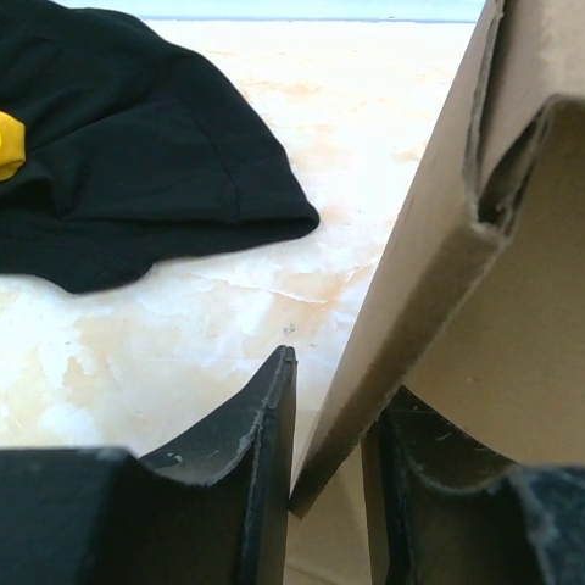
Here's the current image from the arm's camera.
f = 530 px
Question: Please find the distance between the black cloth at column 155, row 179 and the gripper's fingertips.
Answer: 17 cm

